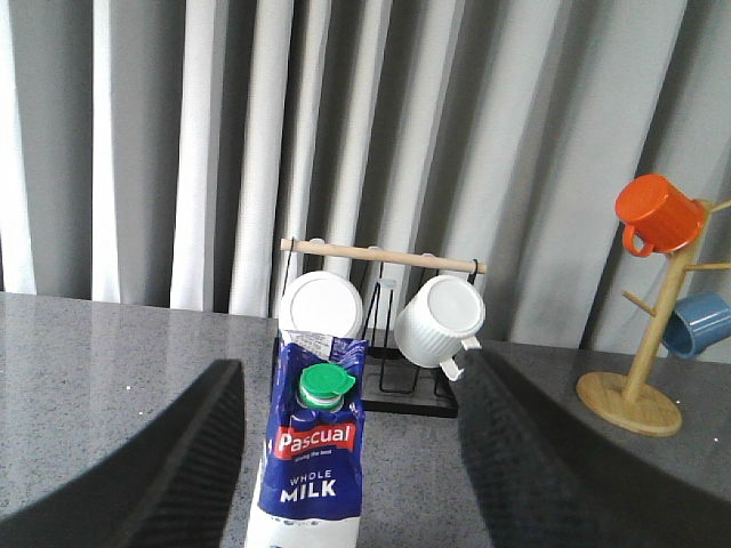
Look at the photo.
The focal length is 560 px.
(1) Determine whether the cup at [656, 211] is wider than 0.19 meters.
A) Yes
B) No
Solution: B
